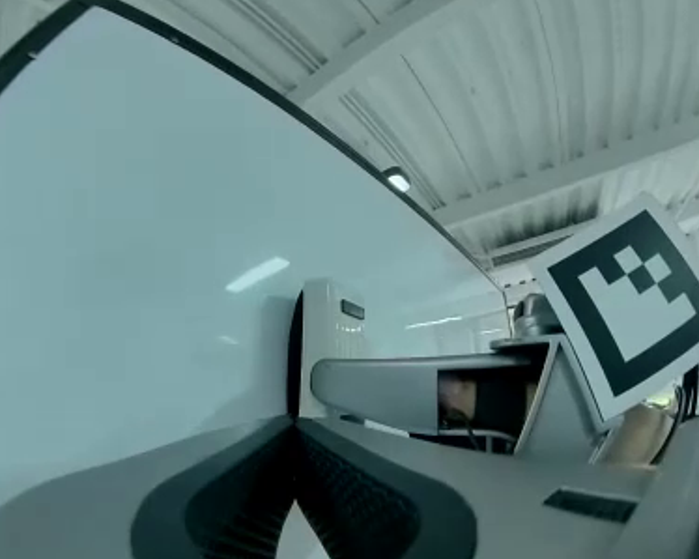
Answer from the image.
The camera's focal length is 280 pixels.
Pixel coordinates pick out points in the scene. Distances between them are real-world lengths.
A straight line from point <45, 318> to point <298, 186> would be twenty-two centimetres long.
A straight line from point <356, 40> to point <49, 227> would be one hundred sixty-two centimetres long.
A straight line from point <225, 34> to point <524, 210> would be three hundred three centimetres long.
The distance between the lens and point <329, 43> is one hundred eighteen centimetres.
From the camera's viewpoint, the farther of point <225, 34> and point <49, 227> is point <225, 34>.
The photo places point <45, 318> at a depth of eight centimetres.
